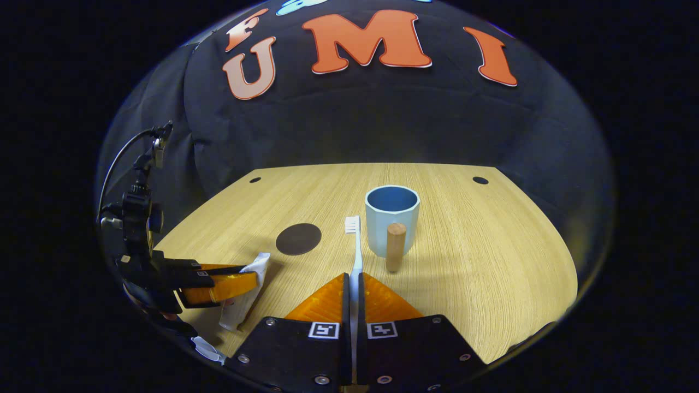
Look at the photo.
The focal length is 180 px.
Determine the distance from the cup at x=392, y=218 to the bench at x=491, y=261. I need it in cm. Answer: 20.1
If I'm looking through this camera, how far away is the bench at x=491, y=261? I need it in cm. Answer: 20.0
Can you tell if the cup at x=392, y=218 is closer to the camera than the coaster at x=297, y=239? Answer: yes
